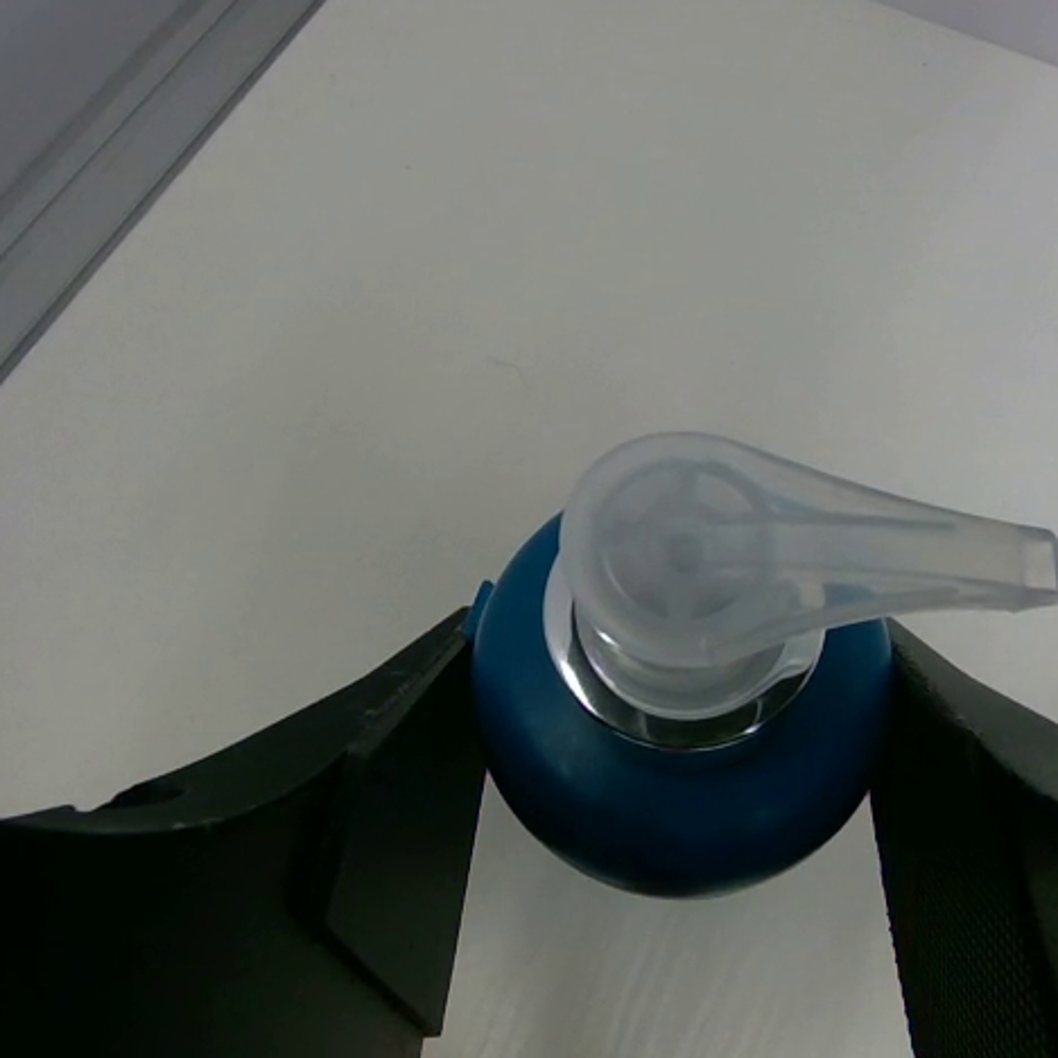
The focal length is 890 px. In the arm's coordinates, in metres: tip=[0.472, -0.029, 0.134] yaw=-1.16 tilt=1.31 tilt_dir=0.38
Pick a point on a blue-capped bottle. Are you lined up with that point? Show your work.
Blue-capped bottle: at (683, 656)
Going straight down, the gripper lands at: (668, 630)
Gap right in the image ≈ -0.004 m
Gap up in the image ≈ -0.021 m
Image right, in the arm's axes = (cos(yaw), sin(yaw)) = (cos(-1.16), sin(-1.16)) = (0.399, -0.917)
Image up, in the arm's axes = (-sin(yaw), cos(yaw)) = (0.917, 0.399)
Move = gap right · image right + gap up · image up = -0.004 · (0.399, -0.917) + (-0.021) · (0.917, 0.399) = (-0.021, -0.005) m
Target = tip + move = (0.472, -0.029) + (-0.021, -0.005) = (0.451, -0.034) m
Distance to move = √((-0.021)² + (-0.005)²) = 0.022 m
Lined up (within 0.02 m)? 0.022 ≥ 0.02, so no
